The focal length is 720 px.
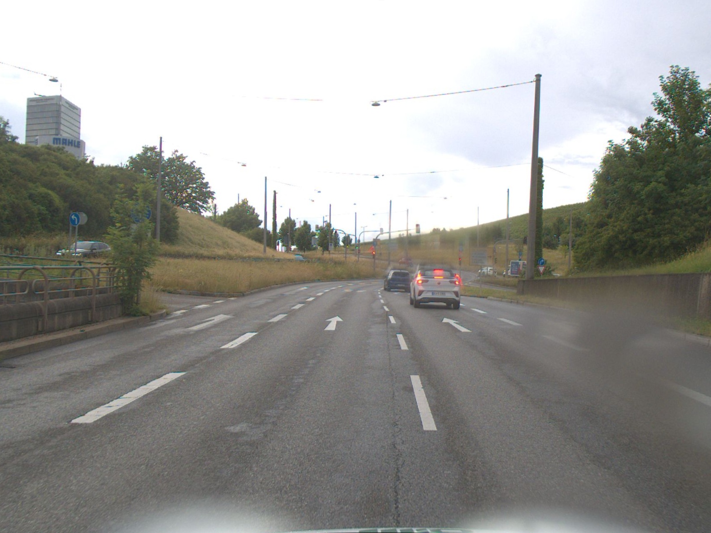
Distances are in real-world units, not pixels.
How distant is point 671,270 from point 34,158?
63039 millimetres

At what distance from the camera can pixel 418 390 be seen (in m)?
8.59

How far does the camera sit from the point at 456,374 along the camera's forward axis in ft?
31.8

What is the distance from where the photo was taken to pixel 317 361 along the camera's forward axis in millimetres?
10920

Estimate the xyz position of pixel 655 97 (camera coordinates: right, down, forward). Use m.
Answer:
(13.81, -7.41, 32.52)

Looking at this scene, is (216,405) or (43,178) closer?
(216,405)

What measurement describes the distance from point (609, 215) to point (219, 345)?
2457 centimetres

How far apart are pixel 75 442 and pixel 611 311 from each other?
1883 cm

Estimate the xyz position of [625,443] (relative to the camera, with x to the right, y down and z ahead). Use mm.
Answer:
(2307, 1450, 6084)

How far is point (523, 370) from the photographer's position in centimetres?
1014

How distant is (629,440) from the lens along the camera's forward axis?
6.19 meters

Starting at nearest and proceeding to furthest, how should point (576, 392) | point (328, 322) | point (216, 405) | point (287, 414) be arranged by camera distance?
point (287, 414) < point (216, 405) < point (576, 392) < point (328, 322)

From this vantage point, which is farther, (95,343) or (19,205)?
(19,205)

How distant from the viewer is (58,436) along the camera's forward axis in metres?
6.29

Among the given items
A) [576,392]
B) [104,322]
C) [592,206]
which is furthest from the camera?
[592,206]

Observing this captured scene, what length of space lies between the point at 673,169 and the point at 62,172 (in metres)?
53.7

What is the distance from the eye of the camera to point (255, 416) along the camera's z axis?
702cm

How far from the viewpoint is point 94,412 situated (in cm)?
719

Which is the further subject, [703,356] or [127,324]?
[127,324]

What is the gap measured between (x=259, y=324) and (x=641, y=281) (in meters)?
12.6

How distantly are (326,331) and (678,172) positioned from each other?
2082 cm

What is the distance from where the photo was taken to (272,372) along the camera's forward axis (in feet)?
32.2

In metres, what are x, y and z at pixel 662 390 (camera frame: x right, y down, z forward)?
(3.69, 1.42, 8.53)
